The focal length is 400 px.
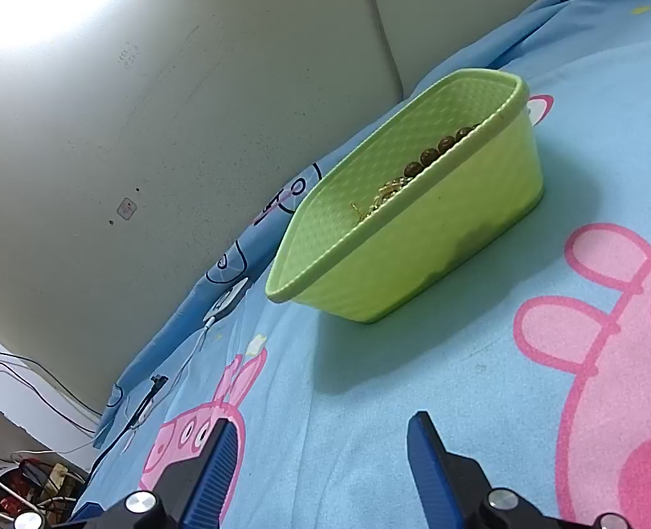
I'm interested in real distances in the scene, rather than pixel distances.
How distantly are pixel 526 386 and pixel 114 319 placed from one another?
69.2 cm

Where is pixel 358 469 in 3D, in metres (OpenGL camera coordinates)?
(0.014, -0.081, -0.143)

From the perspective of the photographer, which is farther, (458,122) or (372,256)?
(458,122)

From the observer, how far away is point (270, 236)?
0.494 metres

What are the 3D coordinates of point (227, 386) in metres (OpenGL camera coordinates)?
(-0.085, -0.104, -0.324)

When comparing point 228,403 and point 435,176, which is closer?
point 435,176

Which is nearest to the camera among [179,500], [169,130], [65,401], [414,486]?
[179,500]

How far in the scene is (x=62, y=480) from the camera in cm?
65.1

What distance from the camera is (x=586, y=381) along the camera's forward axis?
96 millimetres

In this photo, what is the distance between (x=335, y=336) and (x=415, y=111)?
187 millimetres

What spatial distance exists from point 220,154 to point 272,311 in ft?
0.780

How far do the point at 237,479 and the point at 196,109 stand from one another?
0.422 meters

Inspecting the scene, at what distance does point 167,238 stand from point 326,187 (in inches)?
12.67

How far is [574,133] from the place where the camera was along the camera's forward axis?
184 mm

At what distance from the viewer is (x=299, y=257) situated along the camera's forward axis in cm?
26.0

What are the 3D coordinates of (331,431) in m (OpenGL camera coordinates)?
(0.003, -0.078, -0.174)

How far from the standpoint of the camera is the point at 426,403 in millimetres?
144

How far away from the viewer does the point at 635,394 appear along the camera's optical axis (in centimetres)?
8.0

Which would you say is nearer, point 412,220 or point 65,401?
point 412,220

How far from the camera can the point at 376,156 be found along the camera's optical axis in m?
0.313

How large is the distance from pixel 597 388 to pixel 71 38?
2.065 feet

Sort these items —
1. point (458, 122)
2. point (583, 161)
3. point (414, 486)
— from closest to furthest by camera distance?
point (414, 486) → point (583, 161) → point (458, 122)

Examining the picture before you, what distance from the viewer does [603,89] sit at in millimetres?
186
